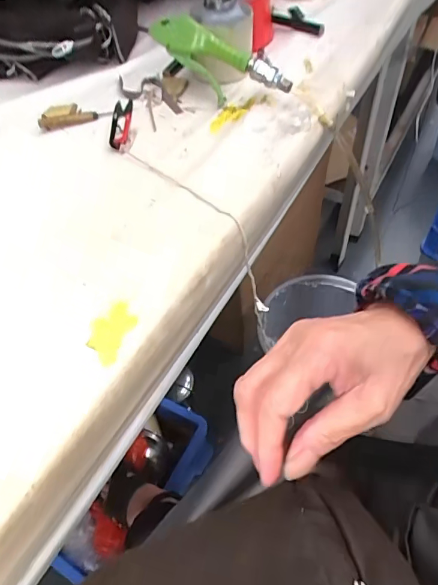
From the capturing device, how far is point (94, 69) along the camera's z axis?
59.2 centimetres

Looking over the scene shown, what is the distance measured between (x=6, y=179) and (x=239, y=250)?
29.0 cm

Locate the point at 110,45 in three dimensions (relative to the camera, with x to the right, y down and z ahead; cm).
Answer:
(-13.9, -31.4, 57.3)

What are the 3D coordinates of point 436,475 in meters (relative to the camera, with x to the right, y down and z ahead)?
(0.177, 0.149, 0.366)

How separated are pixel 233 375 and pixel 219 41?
0.688 metres

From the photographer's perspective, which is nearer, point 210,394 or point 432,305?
point 432,305

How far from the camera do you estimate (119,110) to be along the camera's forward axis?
1.779ft

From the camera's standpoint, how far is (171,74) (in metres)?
0.560

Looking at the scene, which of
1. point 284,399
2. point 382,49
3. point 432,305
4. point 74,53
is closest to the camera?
point 284,399

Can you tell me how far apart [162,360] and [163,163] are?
0.678ft

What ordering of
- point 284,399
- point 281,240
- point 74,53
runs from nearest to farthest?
1. point 284,399
2. point 74,53
3. point 281,240

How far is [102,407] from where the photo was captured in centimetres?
34.4

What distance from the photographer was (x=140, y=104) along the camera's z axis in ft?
1.778

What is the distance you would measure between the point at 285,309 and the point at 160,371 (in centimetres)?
49.7

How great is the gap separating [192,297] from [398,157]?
955 millimetres

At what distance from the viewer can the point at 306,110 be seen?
49.8cm

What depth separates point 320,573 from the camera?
0.723 ft

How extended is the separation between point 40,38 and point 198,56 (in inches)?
8.02

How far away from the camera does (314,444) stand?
8.80 inches

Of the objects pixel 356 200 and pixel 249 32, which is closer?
pixel 249 32

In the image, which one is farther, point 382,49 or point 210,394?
point 210,394

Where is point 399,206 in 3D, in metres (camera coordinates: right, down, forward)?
(0.498, -0.238, 1.242)

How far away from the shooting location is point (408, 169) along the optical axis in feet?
3.847
